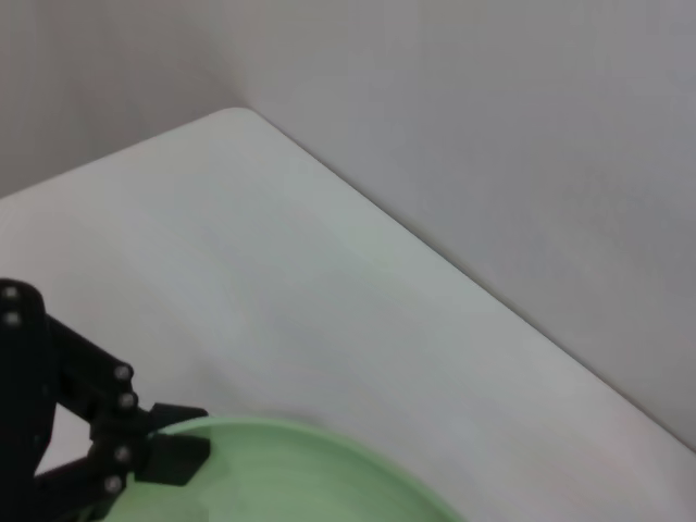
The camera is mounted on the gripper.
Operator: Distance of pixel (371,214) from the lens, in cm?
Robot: 60.5 centimeters
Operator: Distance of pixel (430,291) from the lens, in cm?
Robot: 53.5 centimeters
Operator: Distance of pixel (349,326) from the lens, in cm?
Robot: 51.2 centimeters
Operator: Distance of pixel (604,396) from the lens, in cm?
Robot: 46.3 centimeters
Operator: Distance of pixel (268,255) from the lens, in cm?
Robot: 57.3 centimeters
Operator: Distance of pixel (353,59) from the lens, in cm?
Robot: 54.2 centimeters
